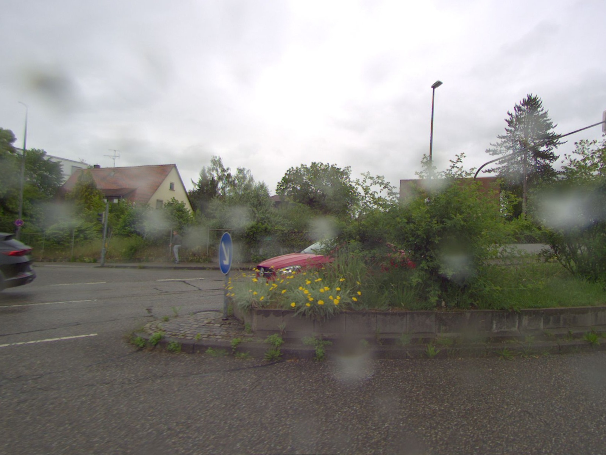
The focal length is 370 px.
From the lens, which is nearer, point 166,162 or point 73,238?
point 73,238

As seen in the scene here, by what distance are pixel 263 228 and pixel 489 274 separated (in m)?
14.8

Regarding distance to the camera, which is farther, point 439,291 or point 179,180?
point 179,180

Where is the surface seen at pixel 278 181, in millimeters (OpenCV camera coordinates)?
(-4186, -7673, 65305)

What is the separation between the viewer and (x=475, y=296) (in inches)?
206

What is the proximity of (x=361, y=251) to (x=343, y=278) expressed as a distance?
1.23 meters

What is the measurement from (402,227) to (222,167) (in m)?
71.3

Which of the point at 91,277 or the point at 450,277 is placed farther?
the point at 91,277

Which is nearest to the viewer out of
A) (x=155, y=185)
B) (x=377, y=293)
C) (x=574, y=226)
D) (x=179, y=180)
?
(x=377, y=293)

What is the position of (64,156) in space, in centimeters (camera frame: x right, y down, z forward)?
(-3933, -1123, 6254)

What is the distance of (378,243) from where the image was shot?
21.4ft

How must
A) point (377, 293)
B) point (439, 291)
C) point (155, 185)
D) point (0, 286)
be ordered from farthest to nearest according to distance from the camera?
point (155, 185)
point (0, 286)
point (377, 293)
point (439, 291)

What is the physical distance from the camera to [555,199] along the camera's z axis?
23.5ft

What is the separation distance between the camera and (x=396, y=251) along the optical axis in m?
5.84

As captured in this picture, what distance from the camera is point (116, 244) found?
22.9 m

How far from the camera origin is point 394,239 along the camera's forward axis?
5.76 m

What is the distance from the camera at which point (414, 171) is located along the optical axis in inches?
226

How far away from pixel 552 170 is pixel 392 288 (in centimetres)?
4903

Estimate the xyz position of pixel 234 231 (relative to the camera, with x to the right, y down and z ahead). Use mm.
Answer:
(-3729, 182, 20372)

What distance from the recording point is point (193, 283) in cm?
1070

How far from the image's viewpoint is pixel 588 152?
46551 mm

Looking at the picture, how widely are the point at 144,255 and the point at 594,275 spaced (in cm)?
2071

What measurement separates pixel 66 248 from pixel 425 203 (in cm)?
2542
